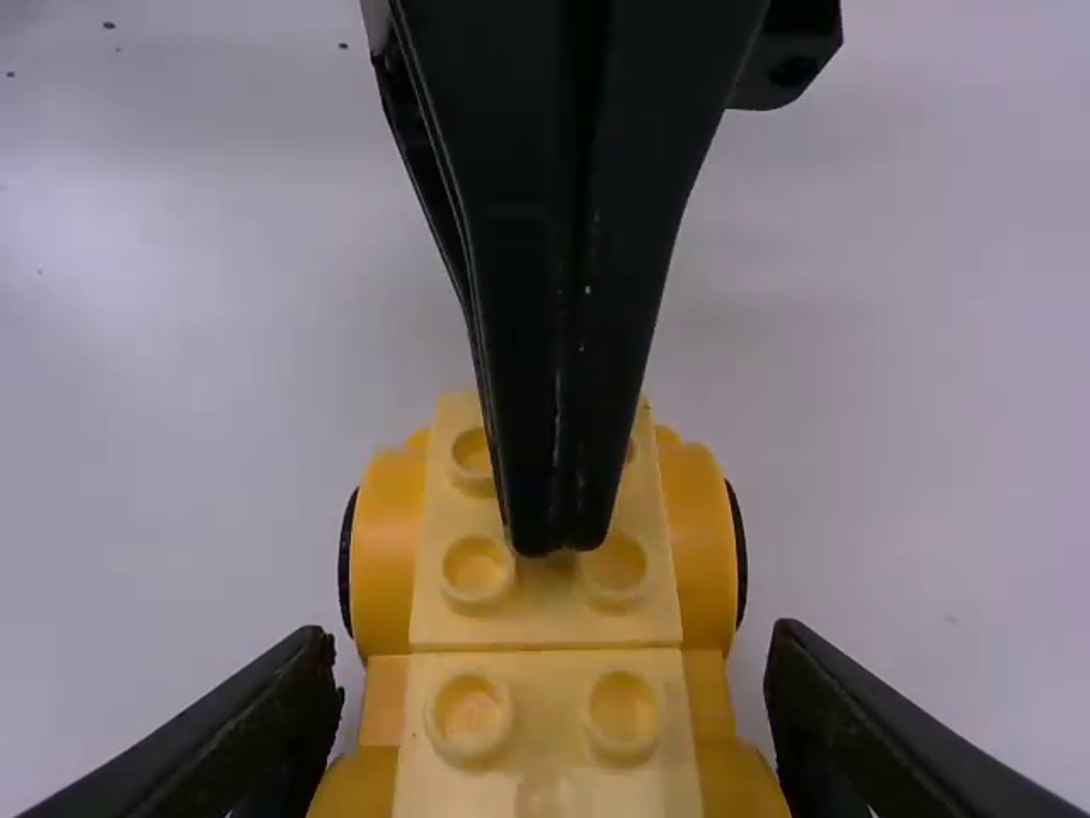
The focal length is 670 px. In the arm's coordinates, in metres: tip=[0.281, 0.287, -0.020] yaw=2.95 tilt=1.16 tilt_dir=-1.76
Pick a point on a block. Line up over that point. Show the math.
Block: pixel (523, 733)
Where the gripper would land: (551, 661)
Gap right in the image ≈ -0.003 m
Gap up in the image ≈ -0.017 m
Image right, in the arm's axes = (cos(yaw), sin(yaw)) = (cos(2.95), sin(2.95)) = (-0.982, 0.190)
Image up, in the arm's axes = (-sin(yaw), cos(yaw)) = (-0.190, -0.982)
Move = gap right × image right + gap up × image up = -0.003 × (-0.982, 0.190) + (-0.017) × (-0.190, -0.982) = (0.006, 0.016) m
Target = tip + move = (0.281, 0.287) + (0.006, 0.016) = (0.287, 0.303) m
Distance to move = √(0.006² + 0.016²) = 0.017 m
Already lined up (within 0.02 m)? 0.017 < 0.02, so yes
